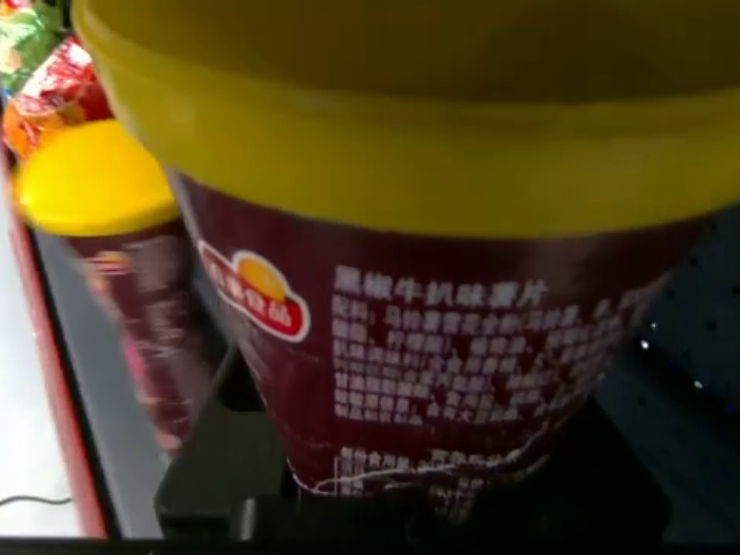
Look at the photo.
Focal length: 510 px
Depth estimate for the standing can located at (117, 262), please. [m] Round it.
0.21 metres

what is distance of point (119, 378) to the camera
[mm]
347 millimetres

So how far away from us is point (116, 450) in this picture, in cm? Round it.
31 centimetres

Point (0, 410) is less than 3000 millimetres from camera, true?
Yes

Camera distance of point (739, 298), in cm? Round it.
28 centimetres

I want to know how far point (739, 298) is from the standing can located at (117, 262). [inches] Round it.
12 inches

